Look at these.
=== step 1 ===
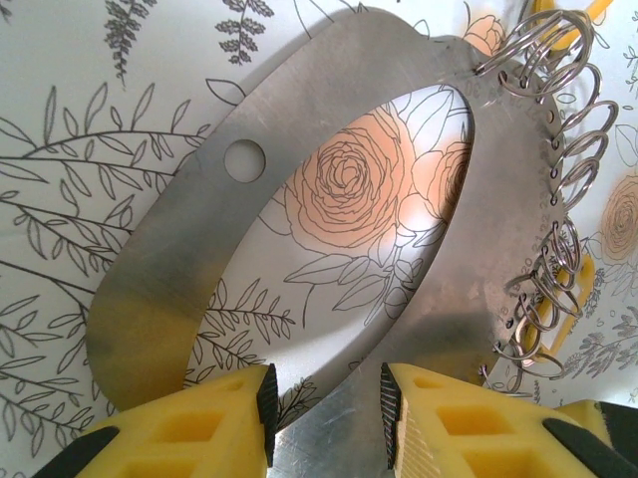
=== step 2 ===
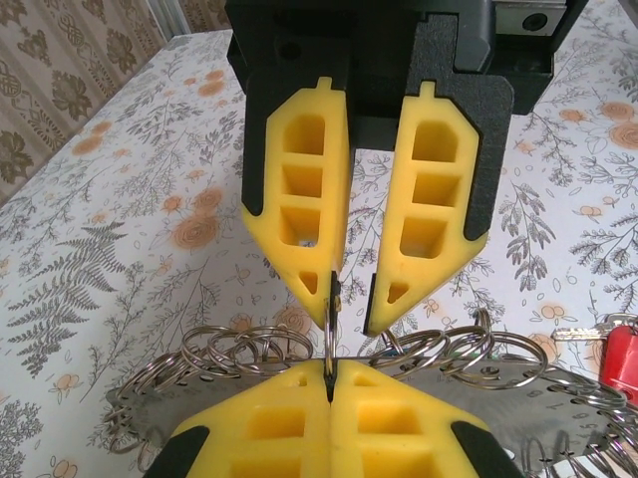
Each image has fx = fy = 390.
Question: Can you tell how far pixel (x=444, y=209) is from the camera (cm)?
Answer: 9.6

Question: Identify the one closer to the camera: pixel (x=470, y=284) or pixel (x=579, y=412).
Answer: pixel (x=579, y=412)

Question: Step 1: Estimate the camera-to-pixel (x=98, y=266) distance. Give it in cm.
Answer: 7.7

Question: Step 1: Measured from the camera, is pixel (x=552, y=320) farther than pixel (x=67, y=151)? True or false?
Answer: True

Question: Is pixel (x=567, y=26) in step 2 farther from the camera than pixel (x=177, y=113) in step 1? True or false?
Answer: True

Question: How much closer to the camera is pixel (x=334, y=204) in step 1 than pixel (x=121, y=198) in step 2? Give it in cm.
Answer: 31.5

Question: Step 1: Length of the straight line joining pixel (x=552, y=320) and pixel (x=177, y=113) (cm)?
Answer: 15.3

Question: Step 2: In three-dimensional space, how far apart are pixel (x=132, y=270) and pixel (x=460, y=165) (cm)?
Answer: 32.1

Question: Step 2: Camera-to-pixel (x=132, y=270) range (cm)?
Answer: 34.0

